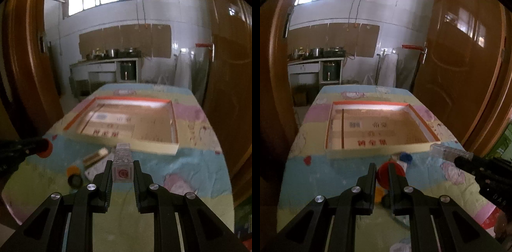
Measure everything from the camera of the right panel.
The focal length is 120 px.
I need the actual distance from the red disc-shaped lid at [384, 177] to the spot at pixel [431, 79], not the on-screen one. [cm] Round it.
106 centimeters
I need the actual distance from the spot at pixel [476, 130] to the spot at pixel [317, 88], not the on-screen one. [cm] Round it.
203 centimeters
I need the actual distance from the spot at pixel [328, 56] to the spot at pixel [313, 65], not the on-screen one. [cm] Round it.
25 centimeters
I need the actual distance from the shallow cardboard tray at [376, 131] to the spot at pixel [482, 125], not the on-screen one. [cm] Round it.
61 centimeters
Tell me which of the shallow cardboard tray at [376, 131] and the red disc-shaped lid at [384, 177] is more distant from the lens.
The shallow cardboard tray
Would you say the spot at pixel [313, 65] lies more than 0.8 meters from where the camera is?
Yes
